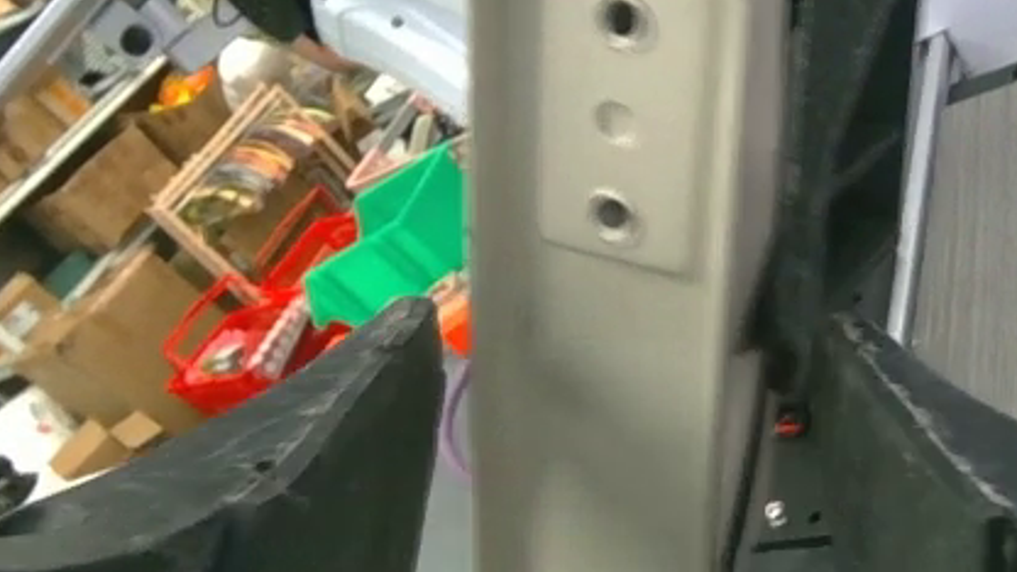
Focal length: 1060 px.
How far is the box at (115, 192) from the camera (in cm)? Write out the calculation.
True size ≈ 44.5 cm
Edges: (54, 245), (160, 154)
Apparent size = √((160 - 54)² + (245 - 154)²) = 140 px
Distance = focal length · true size / apparent size = 1060 · 44.5 / 140 = 336.9 cm
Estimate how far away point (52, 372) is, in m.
3.10
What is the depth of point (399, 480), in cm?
12.2
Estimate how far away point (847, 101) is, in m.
0.18
